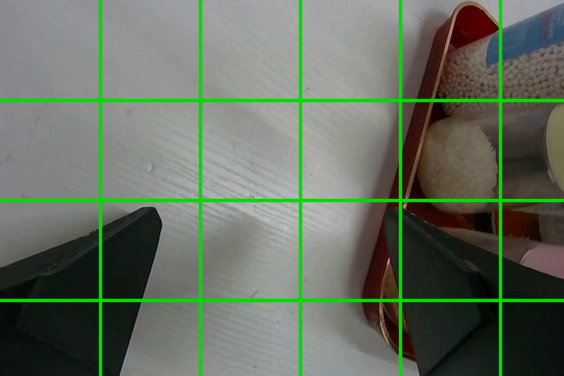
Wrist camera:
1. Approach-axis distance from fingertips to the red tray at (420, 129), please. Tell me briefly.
Roughly 8.4 cm.
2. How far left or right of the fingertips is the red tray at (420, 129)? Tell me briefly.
From here, 8.7 cm right.
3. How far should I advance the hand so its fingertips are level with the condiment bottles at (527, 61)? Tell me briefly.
That'd be 10.1 cm.
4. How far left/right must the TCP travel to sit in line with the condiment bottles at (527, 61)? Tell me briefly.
It's 14.1 cm right.
